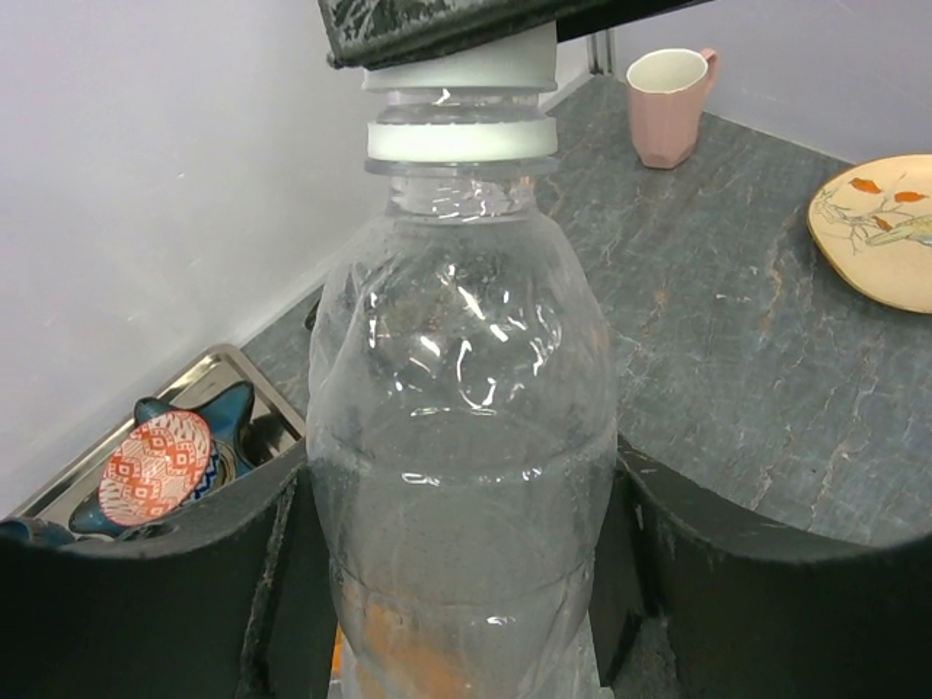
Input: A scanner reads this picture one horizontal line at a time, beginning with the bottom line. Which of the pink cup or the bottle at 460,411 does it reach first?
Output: the bottle
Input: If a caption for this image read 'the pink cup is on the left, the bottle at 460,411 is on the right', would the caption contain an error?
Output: yes
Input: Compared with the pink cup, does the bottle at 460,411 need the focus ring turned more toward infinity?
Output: no
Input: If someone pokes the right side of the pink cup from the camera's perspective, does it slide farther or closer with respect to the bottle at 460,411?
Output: closer
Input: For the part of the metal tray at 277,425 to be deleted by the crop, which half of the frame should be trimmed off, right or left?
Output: left
